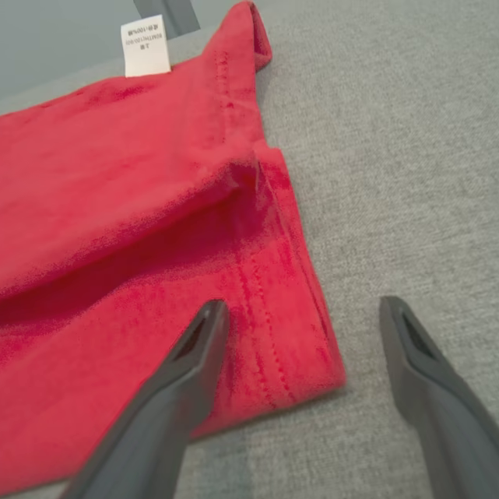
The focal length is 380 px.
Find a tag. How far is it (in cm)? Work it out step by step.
Pixel: (145, 45)
Edges: (122, 47), (167, 43)
Apparent size = √((167 - 122)² + (47 - 43)²) = 45 px
Actual size ≈ 2.6 cm
Depth = focal length × actual size / apparent size = 380 × 2.6 / 45 = 22.0 cm
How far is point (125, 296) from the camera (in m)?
0.120
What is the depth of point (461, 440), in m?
0.065
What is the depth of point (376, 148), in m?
0.143
